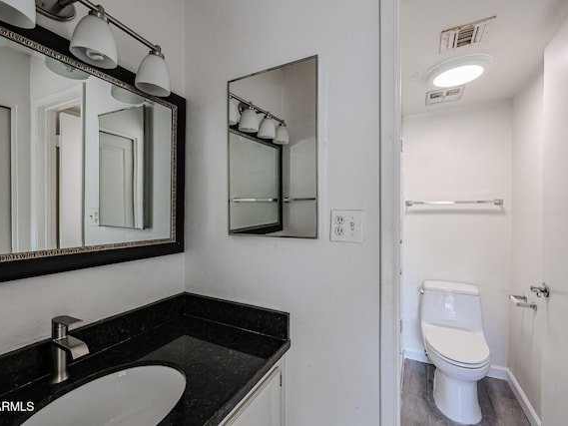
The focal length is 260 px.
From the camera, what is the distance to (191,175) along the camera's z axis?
4.11ft

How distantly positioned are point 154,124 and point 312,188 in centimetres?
74

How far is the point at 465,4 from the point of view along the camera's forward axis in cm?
115

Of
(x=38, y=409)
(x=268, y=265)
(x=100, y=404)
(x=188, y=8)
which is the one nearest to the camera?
(x=38, y=409)

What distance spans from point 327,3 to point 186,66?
725 mm

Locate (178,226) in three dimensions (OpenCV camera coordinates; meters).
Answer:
(-0.51, 0.07, 1.22)

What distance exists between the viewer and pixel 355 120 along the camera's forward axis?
0.91 metres

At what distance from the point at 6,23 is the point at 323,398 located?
4.99 ft

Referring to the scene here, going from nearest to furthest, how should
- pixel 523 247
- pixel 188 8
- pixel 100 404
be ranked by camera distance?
1. pixel 100 404
2. pixel 188 8
3. pixel 523 247

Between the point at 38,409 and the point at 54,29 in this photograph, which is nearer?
the point at 38,409

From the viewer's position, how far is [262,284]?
1078 mm

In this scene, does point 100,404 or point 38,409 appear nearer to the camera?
point 38,409

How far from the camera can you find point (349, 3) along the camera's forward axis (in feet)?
3.01

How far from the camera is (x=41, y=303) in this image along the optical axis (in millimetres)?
772

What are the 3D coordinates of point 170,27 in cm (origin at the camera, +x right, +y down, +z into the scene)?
(-54, -87, 120)

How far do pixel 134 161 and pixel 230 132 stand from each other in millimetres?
414

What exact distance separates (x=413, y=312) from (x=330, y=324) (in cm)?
188

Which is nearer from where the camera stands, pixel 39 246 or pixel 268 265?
pixel 39 246

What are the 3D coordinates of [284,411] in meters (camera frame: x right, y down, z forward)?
(0.00, 0.78, 1.00)

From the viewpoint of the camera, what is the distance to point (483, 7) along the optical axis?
1162mm

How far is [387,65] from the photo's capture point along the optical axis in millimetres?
851

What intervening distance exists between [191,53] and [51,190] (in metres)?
0.90

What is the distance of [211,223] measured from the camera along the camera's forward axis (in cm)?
120
